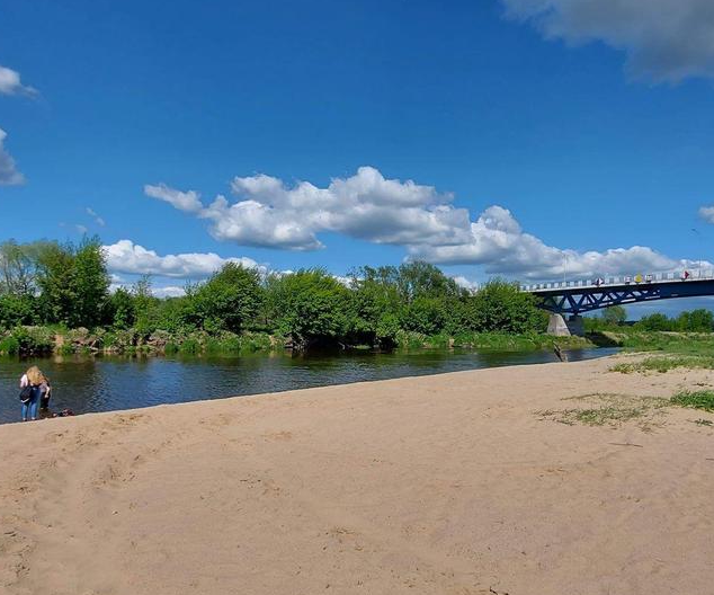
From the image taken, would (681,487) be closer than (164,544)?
No

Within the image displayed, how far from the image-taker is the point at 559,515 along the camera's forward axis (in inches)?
282

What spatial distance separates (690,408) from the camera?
1406 cm

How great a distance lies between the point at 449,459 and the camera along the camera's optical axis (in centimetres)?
1040

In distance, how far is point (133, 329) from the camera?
188 ft

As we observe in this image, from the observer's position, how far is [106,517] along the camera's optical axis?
24.9ft

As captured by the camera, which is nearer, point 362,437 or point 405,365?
point 362,437

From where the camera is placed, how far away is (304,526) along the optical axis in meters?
7.06

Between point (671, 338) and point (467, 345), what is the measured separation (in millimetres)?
25627

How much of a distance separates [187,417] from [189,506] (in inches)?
321

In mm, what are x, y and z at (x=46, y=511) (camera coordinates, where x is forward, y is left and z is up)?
(7802, 4555, -3165)

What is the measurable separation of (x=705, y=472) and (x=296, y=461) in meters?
7.29

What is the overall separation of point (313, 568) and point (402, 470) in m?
4.12

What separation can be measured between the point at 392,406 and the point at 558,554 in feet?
38.5

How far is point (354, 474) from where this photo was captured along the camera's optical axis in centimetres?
950

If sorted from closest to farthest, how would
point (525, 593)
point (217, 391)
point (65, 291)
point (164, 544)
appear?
1. point (525, 593)
2. point (164, 544)
3. point (217, 391)
4. point (65, 291)

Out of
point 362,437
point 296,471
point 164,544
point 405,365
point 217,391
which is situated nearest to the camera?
point 164,544

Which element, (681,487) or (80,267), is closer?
(681,487)

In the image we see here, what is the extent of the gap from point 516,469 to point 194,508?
548 centimetres

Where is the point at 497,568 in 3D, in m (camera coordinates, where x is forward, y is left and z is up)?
(5.71, -1.54, -2.98)

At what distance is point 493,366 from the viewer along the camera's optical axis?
137 feet

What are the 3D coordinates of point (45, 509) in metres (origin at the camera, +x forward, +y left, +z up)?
(7.85, 4.60, -3.17)

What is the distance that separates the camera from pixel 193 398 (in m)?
25.3
